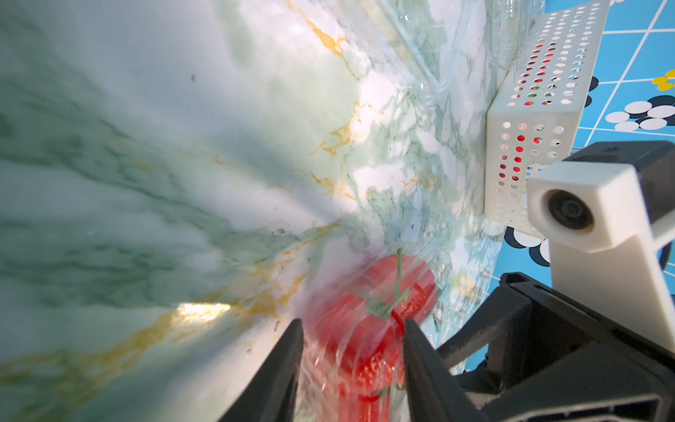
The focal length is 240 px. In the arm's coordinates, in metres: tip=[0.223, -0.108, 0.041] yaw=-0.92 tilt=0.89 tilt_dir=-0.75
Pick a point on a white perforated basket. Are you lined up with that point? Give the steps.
White perforated basket: at (535, 112)
Spot straight below the gripper: (300, 297)
Gap right in the image ~ 0.257 m
Gap up in the image ~ 0.076 m
Image right, in the arm's axes = (cos(yaw), sin(yaw)) = (cos(-0.92), sin(-0.92)) = (0.606, -0.796)
Image up, in the arm's axes = (-sin(yaw), cos(yaw)) = (0.796, 0.606)
Move = gap right * image right + gap up * image up = 0.257 * (0.606, -0.796) + 0.076 * (0.796, 0.606) = (0.216, -0.159) m
Target = tip + move = (0.223, -0.108) + (0.216, -0.159) = (0.439, -0.267) m
Distance to move = sqrt(0.216**2 + (-0.159)**2) = 0.268 m
Lined up (within 0.02 m)? 0.268 >= 0.02, so no
